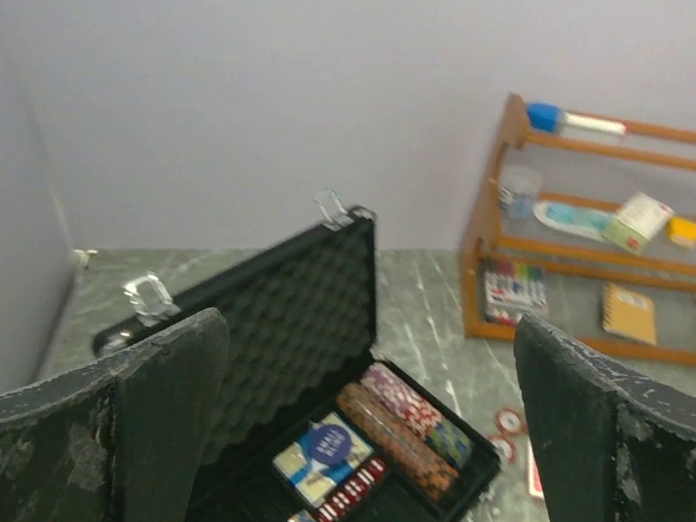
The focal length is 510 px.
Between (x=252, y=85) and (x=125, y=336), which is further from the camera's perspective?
(x=252, y=85)

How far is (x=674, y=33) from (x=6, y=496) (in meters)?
0.861

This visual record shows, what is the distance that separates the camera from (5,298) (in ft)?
2.002

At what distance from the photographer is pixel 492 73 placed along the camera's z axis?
27.20 inches

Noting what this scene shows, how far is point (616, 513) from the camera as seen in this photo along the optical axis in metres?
0.077

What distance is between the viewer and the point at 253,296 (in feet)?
1.606

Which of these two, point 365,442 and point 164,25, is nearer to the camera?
point 365,442

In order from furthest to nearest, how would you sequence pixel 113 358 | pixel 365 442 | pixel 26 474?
1. pixel 365 442
2. pixel 113 358
3. pixel 26 474

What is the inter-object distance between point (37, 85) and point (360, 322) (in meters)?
0.496

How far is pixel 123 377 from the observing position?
0.309 ft

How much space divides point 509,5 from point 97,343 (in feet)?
1.973

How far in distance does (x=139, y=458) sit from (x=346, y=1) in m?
0.628

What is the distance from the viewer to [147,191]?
76.8 centimetres

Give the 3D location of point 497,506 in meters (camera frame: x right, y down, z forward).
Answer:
(0.169, 0.277, 0.562)

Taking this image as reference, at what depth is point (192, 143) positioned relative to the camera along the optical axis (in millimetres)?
724

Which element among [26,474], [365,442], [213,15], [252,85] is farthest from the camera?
[252,85]

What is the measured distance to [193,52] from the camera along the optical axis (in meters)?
0.644

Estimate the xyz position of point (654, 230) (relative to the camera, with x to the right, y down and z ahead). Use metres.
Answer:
(0.420, -0.042, 0.662)

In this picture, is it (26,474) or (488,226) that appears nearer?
(26,474)

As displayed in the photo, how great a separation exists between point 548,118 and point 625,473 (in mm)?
625

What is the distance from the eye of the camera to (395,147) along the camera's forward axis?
756mm

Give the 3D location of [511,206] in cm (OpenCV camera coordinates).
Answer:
(23.3, -7.7, 70.6)

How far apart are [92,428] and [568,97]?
785mm
